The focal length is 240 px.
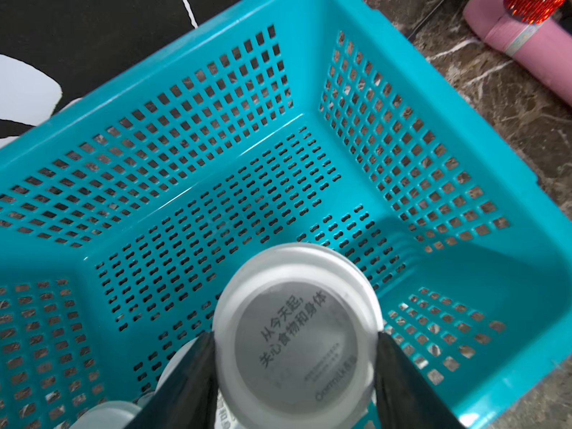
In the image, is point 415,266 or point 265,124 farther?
point 265,124

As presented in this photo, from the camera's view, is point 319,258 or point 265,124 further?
point 265,124

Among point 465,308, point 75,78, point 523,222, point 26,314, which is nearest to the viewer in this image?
point 523,222

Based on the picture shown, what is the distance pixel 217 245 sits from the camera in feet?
0.792

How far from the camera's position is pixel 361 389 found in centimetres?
8.9

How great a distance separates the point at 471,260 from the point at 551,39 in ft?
0.732

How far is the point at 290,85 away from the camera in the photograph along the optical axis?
0.226 m

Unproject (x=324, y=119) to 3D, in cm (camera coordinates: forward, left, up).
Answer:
(24.2, -4.0, 9.1)

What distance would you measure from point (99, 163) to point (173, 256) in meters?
0.098

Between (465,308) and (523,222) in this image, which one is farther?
(465,308)

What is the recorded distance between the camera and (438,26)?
266 mm

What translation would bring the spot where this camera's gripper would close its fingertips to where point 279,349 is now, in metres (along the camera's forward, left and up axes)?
(0.001, 0.007, -0.003)

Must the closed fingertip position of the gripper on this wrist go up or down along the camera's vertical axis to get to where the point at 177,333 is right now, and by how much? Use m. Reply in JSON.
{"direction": "down", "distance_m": 0.053}

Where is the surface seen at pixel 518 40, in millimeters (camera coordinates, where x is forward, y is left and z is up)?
(220, -228, 160)

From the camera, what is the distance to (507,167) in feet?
0.404

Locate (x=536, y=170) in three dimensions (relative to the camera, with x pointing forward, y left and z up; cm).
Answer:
(22.0, -24.4, 4.0)

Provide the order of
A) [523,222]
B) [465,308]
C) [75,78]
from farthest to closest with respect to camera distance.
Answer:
[75,78] → [465,308] → [523,222]

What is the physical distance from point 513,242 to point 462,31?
0.259 meters

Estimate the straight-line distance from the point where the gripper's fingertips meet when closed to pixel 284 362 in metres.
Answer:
0.009

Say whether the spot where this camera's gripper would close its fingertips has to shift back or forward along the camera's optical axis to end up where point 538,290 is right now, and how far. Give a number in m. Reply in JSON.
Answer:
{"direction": "forward", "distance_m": 0.024}

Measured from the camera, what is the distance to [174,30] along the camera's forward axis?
0.279 m

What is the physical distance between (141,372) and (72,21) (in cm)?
30.9

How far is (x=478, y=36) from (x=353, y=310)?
325mm

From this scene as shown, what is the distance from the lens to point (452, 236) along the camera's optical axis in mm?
170

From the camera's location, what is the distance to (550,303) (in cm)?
11.3

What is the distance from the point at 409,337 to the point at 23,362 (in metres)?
0.276

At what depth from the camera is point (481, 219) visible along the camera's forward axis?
0.144 m
